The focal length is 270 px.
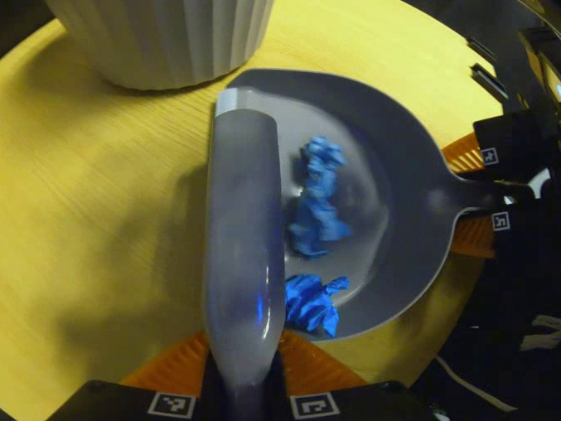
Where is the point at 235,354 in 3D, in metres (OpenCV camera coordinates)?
(-0.017, 0.068, 0.094)

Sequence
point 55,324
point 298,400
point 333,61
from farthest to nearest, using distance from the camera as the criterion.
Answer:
point 333,61 → point 55,324 → point 298,400

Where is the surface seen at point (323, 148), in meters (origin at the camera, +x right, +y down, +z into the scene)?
(0.035, -0.055, 0.204)

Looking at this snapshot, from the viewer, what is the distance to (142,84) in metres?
0.184

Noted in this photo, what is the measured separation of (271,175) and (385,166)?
0.141m

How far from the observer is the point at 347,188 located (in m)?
0.218

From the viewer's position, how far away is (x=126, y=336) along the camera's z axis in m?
0.164

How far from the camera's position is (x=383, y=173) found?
22.6 centimetres

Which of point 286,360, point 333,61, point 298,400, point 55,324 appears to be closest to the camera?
point 298,400

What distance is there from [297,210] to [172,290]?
11.8 cm

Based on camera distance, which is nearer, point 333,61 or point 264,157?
point 264,157

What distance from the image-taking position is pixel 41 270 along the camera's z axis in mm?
156

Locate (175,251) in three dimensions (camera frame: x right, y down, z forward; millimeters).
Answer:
(-79, 36, 187)

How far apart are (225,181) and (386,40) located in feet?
1.124

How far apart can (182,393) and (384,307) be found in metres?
0.153

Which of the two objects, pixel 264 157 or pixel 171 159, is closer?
pixel 264 157

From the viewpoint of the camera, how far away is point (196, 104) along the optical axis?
21.4 cm

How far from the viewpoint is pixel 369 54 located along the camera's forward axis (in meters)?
0.260

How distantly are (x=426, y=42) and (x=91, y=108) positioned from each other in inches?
18.49

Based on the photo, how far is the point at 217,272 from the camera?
10.6 cm

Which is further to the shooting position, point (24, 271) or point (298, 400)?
point (24, 271)

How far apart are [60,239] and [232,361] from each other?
0.615ft

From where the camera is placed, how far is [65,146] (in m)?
0.181
